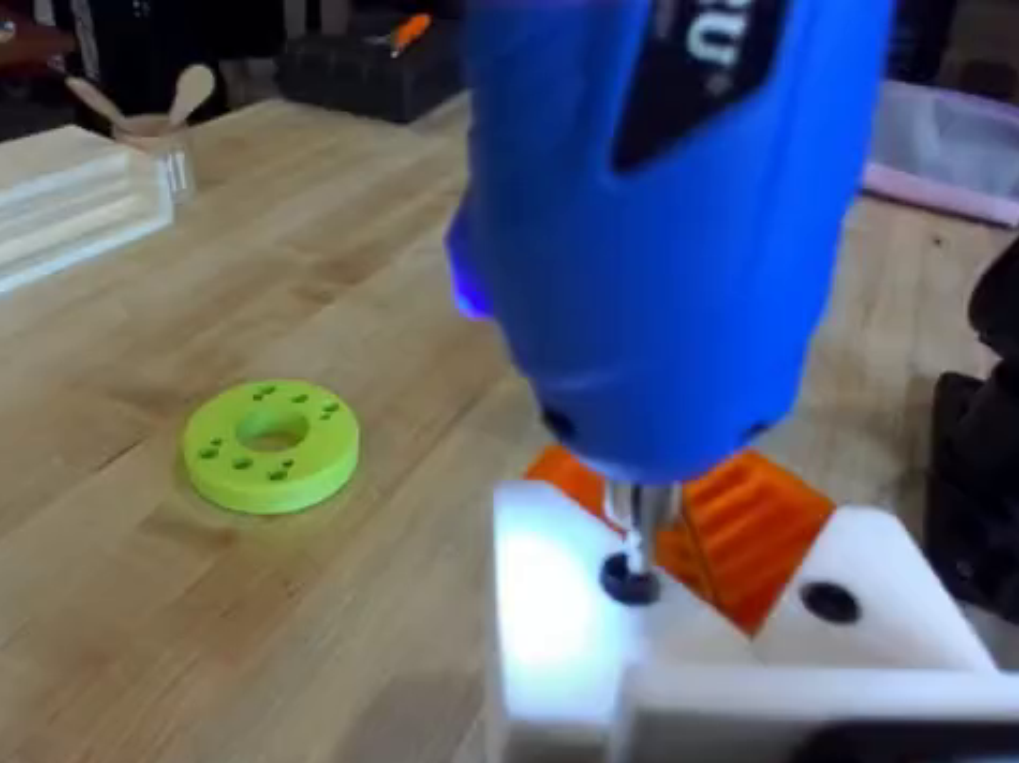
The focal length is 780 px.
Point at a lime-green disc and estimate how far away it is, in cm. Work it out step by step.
Position in the image: (271, 438)
Edge pixels: (183, 446), (357, 446)
Size in the image = 357 - 183 = 174 px
Real size: about 8.8 cm
Depth = focal length * real size / size in the image = 780 * 8.8 / 174 = 39.4 cm
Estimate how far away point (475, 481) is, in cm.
41.7
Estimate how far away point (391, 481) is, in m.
0.412
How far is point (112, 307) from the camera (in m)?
0.525
